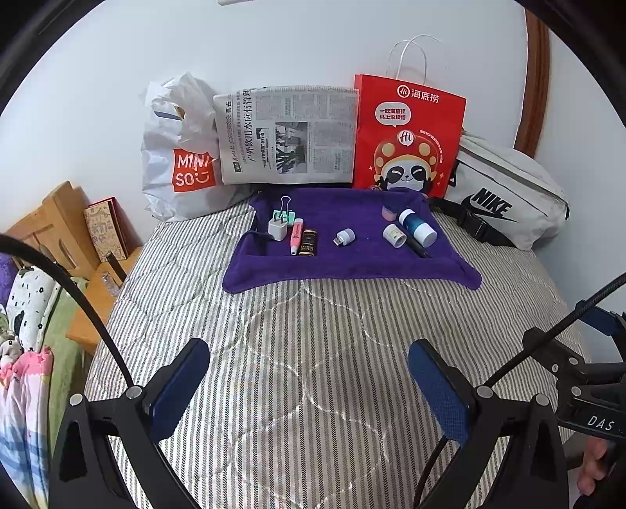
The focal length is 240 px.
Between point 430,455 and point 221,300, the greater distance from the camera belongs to point 221,300.
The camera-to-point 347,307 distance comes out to 313 millimeters.
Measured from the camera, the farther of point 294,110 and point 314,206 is point 314,206.
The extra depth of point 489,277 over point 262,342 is 66 millimeters.
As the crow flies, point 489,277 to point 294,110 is 467 millimeters.
